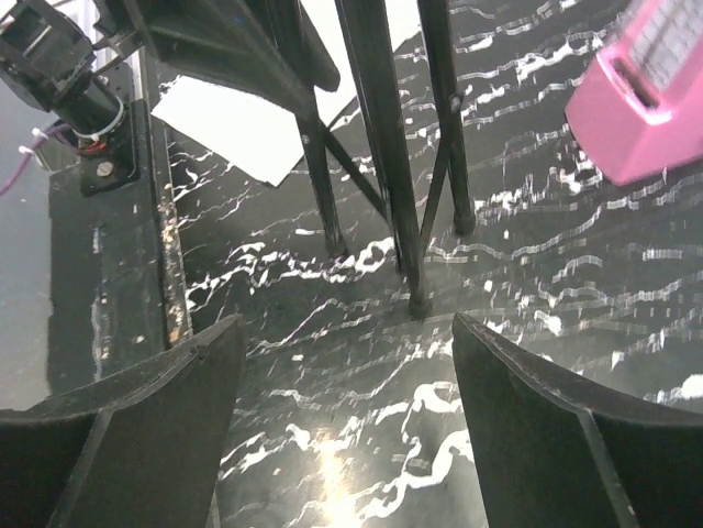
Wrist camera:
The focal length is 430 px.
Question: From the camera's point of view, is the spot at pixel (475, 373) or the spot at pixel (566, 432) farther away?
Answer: the spot at pixel (475, 373)

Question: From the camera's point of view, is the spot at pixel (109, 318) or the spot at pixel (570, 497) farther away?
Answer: the spot at pixel (109, 318)

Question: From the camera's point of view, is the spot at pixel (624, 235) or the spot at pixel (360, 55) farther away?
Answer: the spot at pixel (624, 235)

